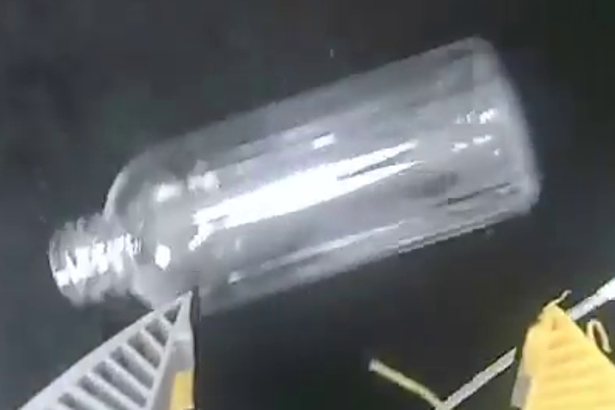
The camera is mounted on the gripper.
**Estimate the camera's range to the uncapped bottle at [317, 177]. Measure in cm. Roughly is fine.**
19 cm

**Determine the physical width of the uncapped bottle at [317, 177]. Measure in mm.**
53 mm

